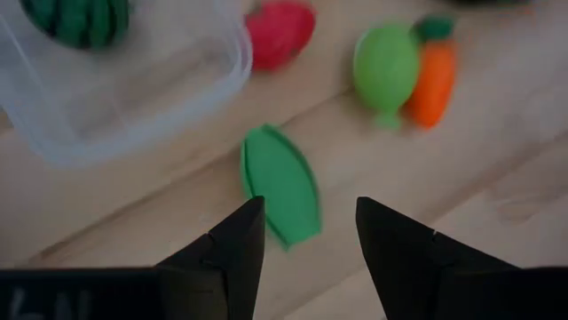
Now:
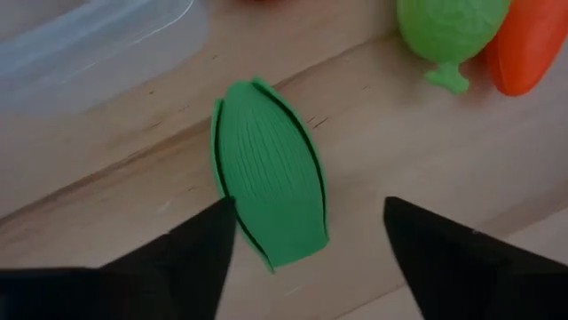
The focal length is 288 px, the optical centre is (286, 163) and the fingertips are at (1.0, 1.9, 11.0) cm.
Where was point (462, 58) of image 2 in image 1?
[396, 106]
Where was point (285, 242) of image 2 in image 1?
[294, 228]
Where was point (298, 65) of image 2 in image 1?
[292, 113]
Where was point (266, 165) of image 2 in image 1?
[282, 181]
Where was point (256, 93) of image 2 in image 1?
[268, 136]
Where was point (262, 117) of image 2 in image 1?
[273, 150]
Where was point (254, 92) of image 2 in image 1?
[266, 134]
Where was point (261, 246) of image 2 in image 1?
[280, 234]
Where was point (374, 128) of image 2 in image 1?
[345, 153]
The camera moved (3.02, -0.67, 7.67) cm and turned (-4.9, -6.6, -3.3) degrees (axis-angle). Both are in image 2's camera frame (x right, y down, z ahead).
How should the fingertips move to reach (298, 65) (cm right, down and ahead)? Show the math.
Same point in image 1: (292, 113)
Lens distortion: small
Corrected for the turn = (292, 113) rotated by (4.9, 6.6, 3.3) degrees = (330, 88)
Shift in x = 330 - 298 = 32 px
Pixels from centre = 330 - 286 = 44 px
Depth = (focal length · move right - pixels from centre · move ahead) / shift = (288 · 3.02 - 44 · 7.67) / 32 = (869.76 - 337.48) / 32 = 532.28 / 32 = 16.6 cm
Right of the camera = (x - centre x) · depth / focal length = (298 - 286) · 16.6 / 288 = 0.7 cm
Down from the camera = (y - centre y) · depth / focal length = (65 - 163) · 16.6 / 288 = -5.6 cm
Offset = (right, down, depth) - fingertips = (0.7, -5.6, 16.6) - (1.0, 1.9, 11.0) = (-0.3, -7.5, 5.6) cm
Would closing now pinch that exact spot? no
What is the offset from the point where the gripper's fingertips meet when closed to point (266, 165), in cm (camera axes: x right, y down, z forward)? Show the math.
Same point in image 1: (282, 181)
Lens distortion: small
Corrected for the turn = (282, 181) rotated by (4.9, 6.6, 3.3) degrees = (315, 157)
Shift in x = 315 - 266 = 49 px
Pixels from centre = 315 - 286 = 29 px
Depth = (focal length · move right - pixels from centre · move ahead) / shift = (288 · 3.02 - 29 · 7.67) / 49 = (869.76 - 222.43) / 49 = 647.33 / 49 = 13.2 cm
Right of the camera = (x - centre x) · depth / focal length = (266 - 286) · 13.2 / 288 = -0.9 cm
Down from the camera = (y - centre y) · depth / focal length = (165 - 163) · 13.2 / 288 = 0.1 cm
Offset = (right, down, depth) - fingertips = (-0.9, 0.1, 13.2) - (1.0, 1.9, 11.0) = (-1.9, -1.8, 2.2) cm
Would closing now pinch that exact spot? no
